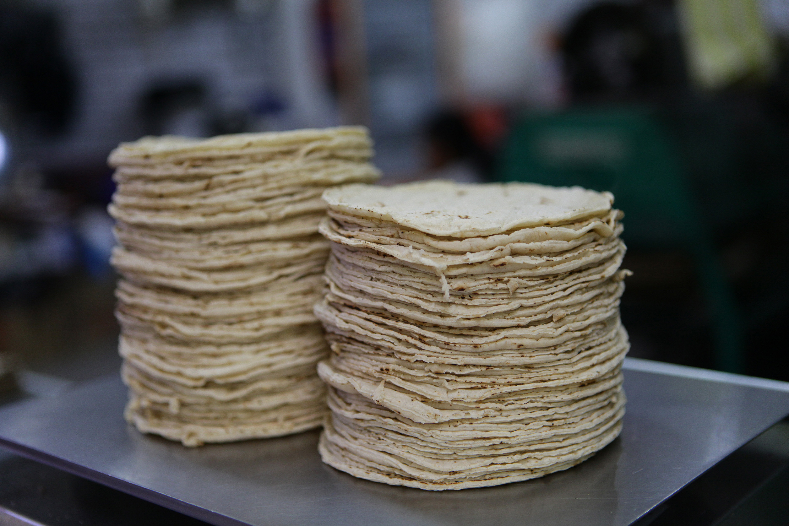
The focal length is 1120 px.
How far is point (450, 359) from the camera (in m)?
0.525
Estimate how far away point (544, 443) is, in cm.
54.2
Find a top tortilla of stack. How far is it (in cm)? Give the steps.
Position in the image: (469, 206)
Opposite edges: (325, 199), (609, 206)
Apparent span = √((609 − 325)² + (206 − 199)²) = 284 px
Physical span ≈ 14.2 cm
Depth = focal length × physical span / apparent span = 1120 × 14.2 / 284 = 56.0 cm
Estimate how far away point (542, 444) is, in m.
0.542
